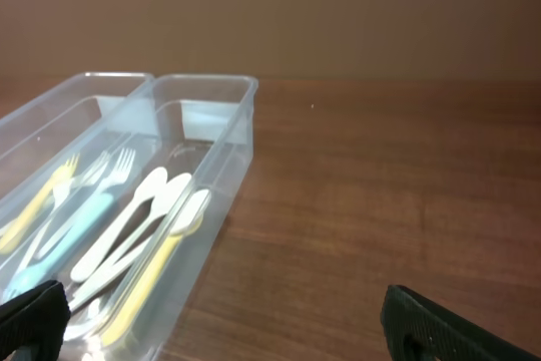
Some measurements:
The distance from the gripper fingertips to the spoon container near 198,181 is what? [millimetres] Answer in a sentence. Answer: Measured from the fingertips, the spoon container near 198,181 is 159 mm away.
How far sideways must you move the gripper to be aligned with the fork container near 27,171? [millimetres] Answer in a sentence. Answer: The horizontal offset in the image from the tool tip to the fork container near 27,171 is 248 mm left.
